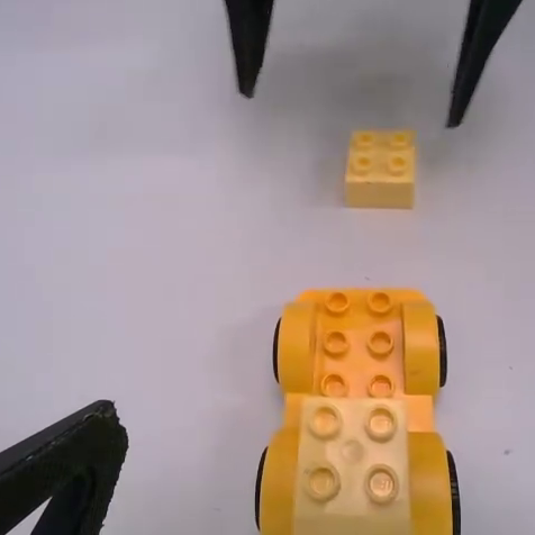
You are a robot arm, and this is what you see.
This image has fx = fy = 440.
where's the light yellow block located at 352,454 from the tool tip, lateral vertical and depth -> The move is 0.5 cm to the right, 2.9 cm down and 1.8 cm forward.
